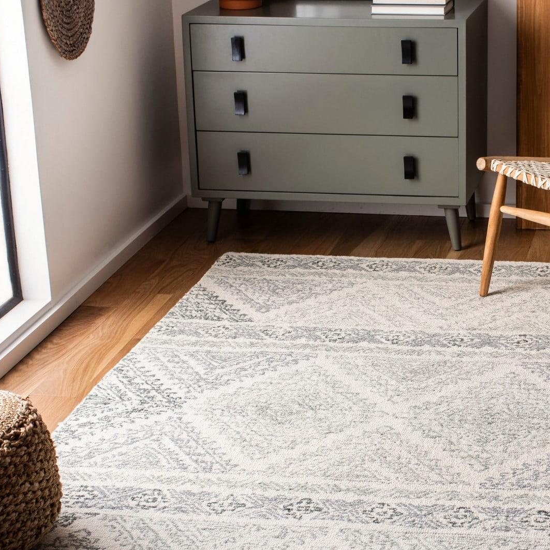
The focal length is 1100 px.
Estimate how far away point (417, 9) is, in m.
3.395
